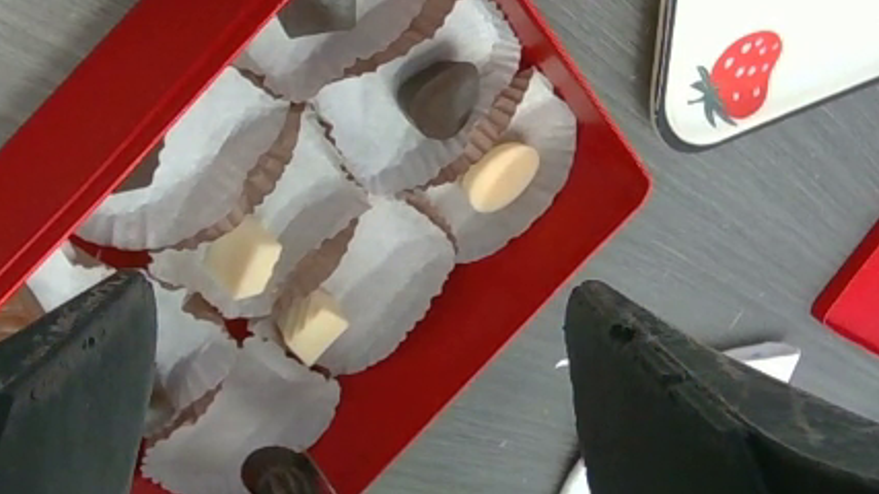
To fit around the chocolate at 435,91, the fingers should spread 0.03 m.
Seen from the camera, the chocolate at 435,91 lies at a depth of 0.35 m.
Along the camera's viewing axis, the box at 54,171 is 0.27 m out.
